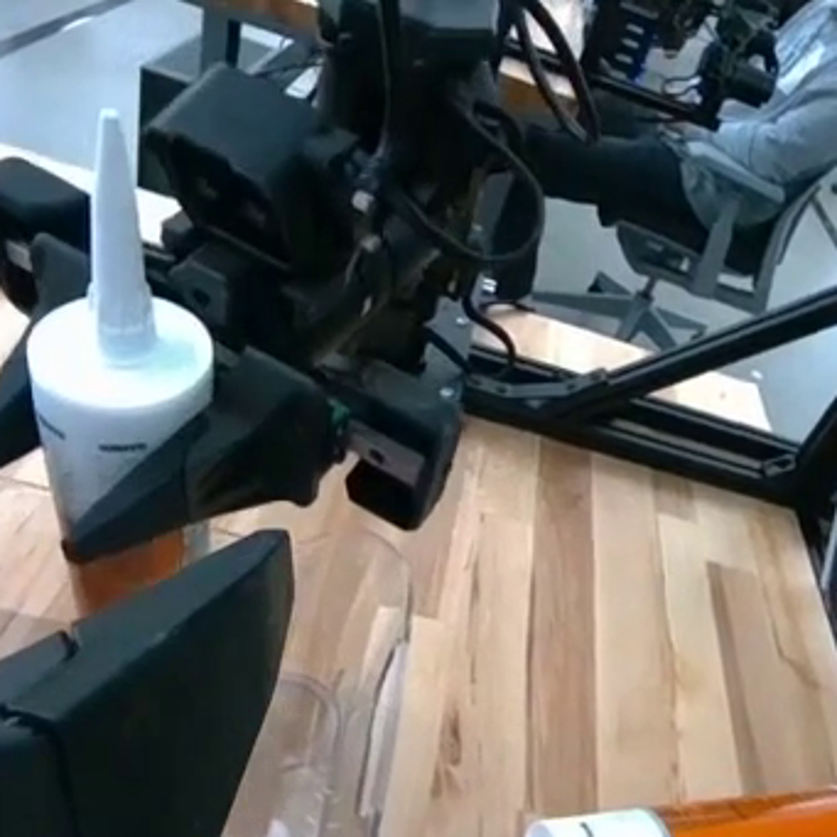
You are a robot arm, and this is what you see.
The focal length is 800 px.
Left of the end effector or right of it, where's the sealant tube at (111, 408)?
Left.
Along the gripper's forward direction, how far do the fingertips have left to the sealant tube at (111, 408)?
4.2 inches.
